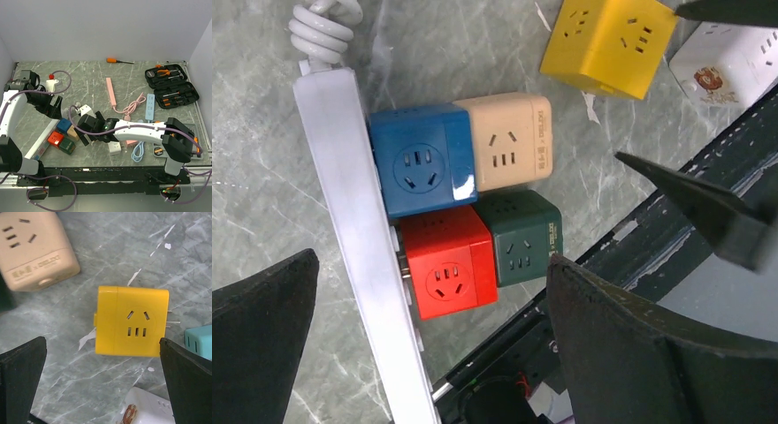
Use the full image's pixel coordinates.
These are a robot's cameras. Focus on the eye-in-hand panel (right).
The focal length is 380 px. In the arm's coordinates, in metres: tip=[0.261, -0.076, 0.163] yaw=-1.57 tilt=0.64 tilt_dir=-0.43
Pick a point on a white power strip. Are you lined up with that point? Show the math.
White power strip: at (355, 203)
Going straight down, the gripper lands at: (394, 198)
Error right in the picture ≈ -0.025 m
Error up in the picture ≈ 0.004 m
Picture right, in the arm's axes = (cos(yaw), sin(yaw)) = (cos(-1.57), sin(-1.57)) = (0.001, -1.000)
Picture up, in the arm's axes = (-sin(yaw), cos(yaw)) = (1.000, 0.001)
Move = error right × picture right + error up × picture up = -0.025 × (0.001, -1.000) + 0.004 × (1.000, 0.001) = (0.004, 0.025) m
New position = tip + move = (0.261, -0.076) + (0.004, 0.025) = (0.265, -0.051) m
Length of the move = √(0.004² + 0.025²) = 0.025 m
Lined up (within 0.02 m)? 0.025 ≥ 0.02, so no
